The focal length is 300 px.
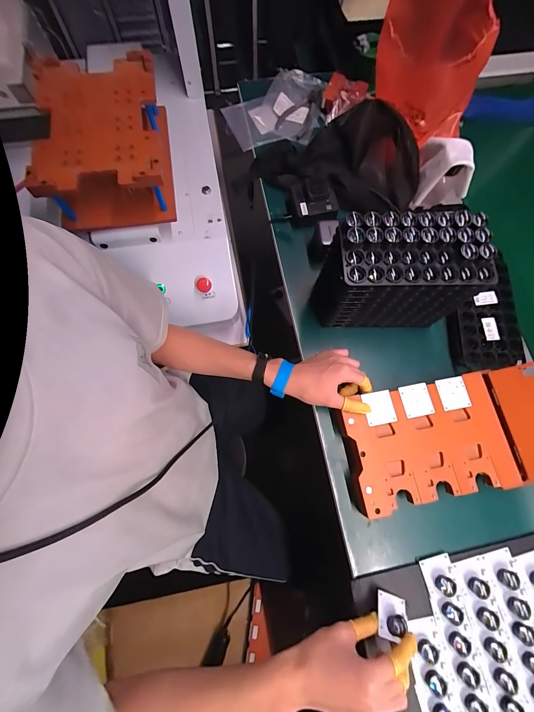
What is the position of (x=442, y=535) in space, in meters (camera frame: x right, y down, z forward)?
(0.256, 0.263, 0.439)

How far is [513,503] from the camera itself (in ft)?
1.481

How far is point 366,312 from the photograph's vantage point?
0.467 metres

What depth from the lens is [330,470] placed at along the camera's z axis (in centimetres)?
46.8

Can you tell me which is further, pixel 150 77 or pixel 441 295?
pixel 150 77

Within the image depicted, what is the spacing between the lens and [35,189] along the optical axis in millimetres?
419

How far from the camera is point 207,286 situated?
1.958 feet

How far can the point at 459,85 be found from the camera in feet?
1.470

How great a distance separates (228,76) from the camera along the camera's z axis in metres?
1.437

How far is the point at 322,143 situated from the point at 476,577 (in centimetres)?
72.1

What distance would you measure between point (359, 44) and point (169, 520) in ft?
2.853

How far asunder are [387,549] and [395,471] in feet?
0.373

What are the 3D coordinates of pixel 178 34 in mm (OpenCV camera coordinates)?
(-169, -610, 571)

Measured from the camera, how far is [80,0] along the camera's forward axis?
91.8 centimetres

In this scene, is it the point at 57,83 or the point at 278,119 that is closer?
the point at 57,83

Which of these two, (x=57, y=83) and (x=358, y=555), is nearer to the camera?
(x=358, y=555)

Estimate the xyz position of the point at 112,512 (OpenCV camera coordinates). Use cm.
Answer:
(-13.3, 13.6, 26.0)

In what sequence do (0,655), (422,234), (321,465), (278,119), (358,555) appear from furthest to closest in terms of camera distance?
(321,465)
(278,119)
(358,555)
(422,234)
(0,655)

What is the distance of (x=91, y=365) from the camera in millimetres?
256

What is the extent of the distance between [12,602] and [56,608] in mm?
35

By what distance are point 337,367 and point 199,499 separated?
291mm

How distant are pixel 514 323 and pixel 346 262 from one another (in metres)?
0.340

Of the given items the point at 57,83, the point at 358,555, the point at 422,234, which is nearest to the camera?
the point at 422,234
